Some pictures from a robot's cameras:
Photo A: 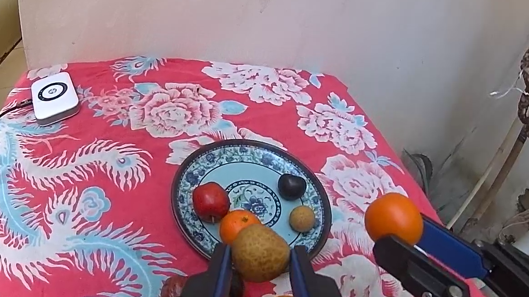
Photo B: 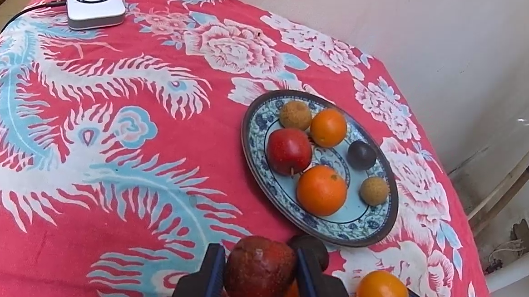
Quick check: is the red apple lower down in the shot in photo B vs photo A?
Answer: No
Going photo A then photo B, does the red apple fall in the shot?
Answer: No
